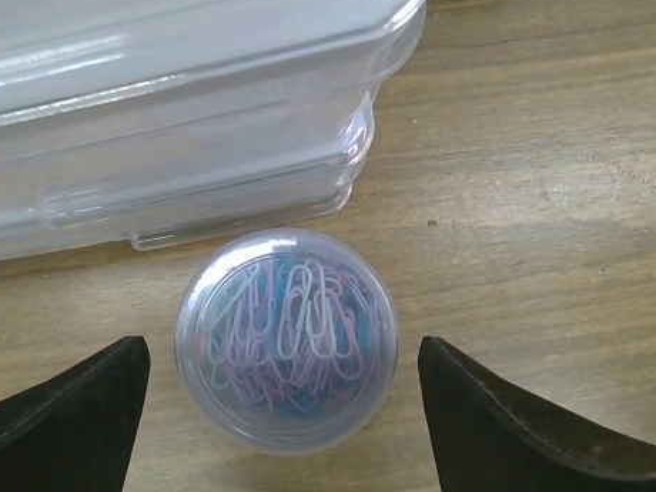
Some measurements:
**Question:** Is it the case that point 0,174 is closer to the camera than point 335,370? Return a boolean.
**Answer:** True

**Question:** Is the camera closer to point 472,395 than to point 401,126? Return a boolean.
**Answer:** True

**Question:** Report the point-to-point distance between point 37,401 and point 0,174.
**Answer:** approx 40 mm

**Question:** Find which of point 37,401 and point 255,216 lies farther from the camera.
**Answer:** Point 255,216 is further.

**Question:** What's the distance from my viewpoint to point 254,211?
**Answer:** Maybe 181 mm.

